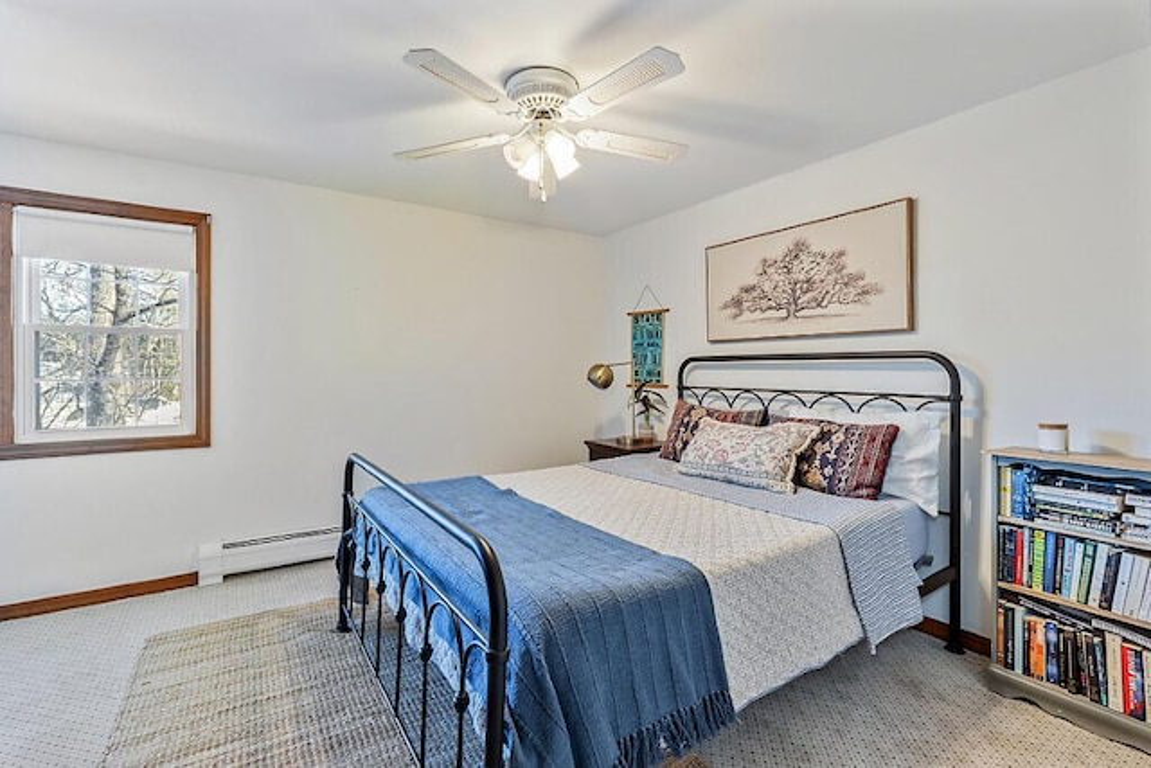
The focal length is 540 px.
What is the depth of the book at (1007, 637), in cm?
208.3
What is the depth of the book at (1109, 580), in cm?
184.2
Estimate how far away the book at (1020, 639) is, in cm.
205.5
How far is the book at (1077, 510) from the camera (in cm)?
195.2
